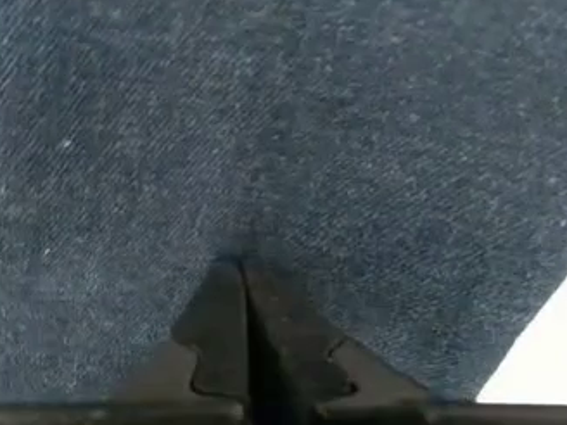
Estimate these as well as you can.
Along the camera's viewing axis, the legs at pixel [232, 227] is 4.2 inches out.
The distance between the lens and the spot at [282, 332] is 3.0 inches.
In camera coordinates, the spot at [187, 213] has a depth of 4.2 inches.
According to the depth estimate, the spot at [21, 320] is 4.2 inches from the camera.
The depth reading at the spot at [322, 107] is 4.1 inches.
